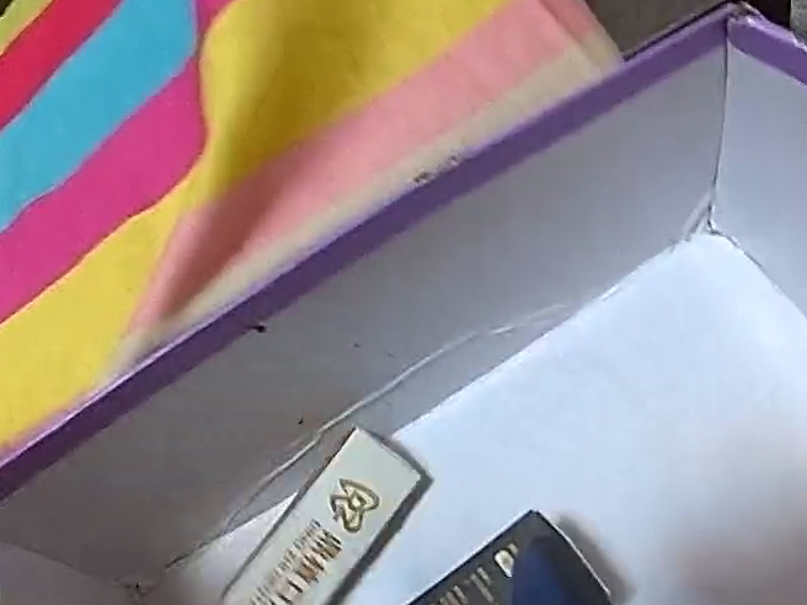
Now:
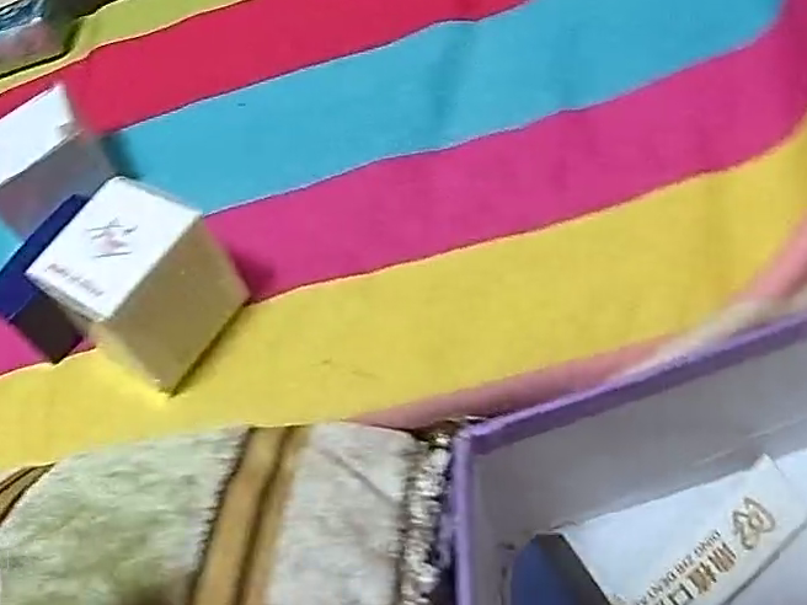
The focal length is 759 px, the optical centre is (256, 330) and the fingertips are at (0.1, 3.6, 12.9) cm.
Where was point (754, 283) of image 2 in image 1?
[138, 314]
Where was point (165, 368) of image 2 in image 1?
out of view
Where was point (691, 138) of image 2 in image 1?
[128, 183]
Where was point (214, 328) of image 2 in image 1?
out of view
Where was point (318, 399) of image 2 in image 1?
out of view
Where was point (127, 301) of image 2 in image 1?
out of view
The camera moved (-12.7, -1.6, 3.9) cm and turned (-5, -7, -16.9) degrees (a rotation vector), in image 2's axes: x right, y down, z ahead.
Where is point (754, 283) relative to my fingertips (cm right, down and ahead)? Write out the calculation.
In image 1: (138, 314)
Lens distortion: too large to triangulate
Depth ≈ 16.1 cm
Right of the camera ≈ 12.5 cm
Down from the camera ≈ -1.2 cm
From the fingertips = (right, down, depth) - fingertips = (12.5, -1.2, 16.1) - (0.1, 3.6, 12.9) = (12.4, -4.8, 3.2) cm
Between the fingers? no
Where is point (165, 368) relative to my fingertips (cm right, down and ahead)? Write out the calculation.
In image 1: out of view, so can't triangulate
Depth ≈ 21.4 cm
Right of the camera = (x - centre x) * depth / focal length = (165 - 256) * 21.4 / 759 = -2.6 cm
Down from the camera = (y - centre y) * depth / focal length = (368 - 330) * 21.4 / 759 = 1.1 cm
From the fingertips = (right, down, depth) - fingertips = (-2.6, 1.1, 21.4) - (0.1, 3.6, 12.9) = (-2.7, -2.5, 8.5) cm
Between the fingers? no
